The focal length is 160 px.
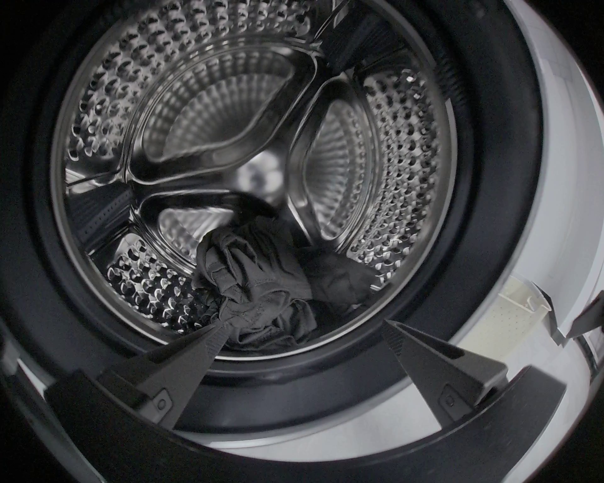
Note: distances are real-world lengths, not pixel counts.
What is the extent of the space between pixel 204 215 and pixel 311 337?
0.821 feet

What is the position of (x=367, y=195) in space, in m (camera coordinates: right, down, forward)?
(0.150, -0.104, 0.347)

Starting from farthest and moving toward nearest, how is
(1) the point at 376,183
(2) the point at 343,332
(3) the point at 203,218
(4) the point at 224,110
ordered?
(1) the point at 376,183 → (3) the point at 203,218 → (4) the point at 224,110 → (2) the point at 343,332

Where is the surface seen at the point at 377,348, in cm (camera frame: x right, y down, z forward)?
(7.8, 11.0, 13.9)

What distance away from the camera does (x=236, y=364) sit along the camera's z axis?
0.126 metres

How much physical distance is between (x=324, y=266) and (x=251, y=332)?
137 millimetres

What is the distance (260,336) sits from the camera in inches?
5.85

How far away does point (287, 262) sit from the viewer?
21.4 centimetres

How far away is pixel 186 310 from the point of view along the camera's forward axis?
8.96 inches

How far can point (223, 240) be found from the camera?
18.2 cm

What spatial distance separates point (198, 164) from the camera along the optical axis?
0.211 m

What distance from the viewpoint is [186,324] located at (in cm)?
20.9

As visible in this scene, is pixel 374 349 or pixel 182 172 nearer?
pixel 374 349

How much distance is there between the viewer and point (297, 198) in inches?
10.84

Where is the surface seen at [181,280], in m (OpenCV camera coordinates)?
(-0.225, 0.074, 0.261)

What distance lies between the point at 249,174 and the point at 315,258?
16.5 cm

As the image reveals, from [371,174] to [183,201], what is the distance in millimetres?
370

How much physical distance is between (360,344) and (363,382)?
40 millimetres

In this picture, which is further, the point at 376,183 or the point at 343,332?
the point at 376,183

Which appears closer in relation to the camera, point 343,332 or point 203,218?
point 343,332

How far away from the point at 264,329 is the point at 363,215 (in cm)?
30.1

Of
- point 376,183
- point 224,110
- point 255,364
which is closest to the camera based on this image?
point 255,364

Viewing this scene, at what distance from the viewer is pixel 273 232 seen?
0.233m
